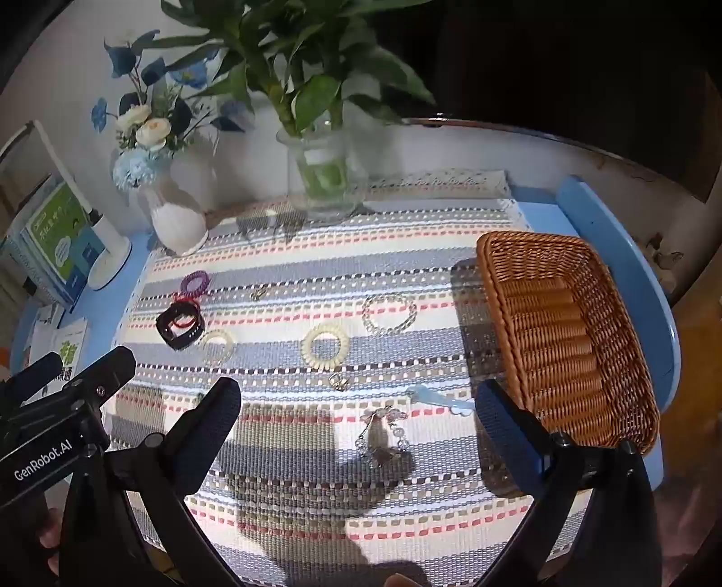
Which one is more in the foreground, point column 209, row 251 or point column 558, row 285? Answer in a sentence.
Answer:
Pretty sure it's point column 558, row 285.
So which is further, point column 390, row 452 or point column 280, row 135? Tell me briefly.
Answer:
Point column 280, row 135, by depth.
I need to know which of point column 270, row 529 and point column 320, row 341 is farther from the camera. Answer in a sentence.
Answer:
It would be point column 320, row 341.
